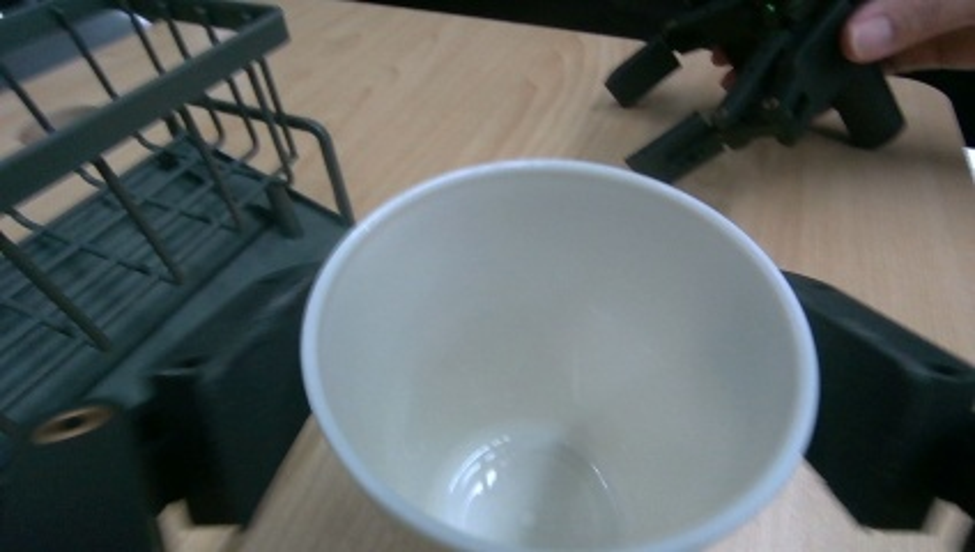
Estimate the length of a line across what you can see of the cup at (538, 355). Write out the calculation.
Actual size ≈ 6.7 cm
Edges: (302, 355), (815, 355)
Apparent size = 815 − 302 = 513 px
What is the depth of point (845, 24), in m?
0.196
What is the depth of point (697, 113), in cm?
22.3
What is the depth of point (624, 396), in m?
0.118
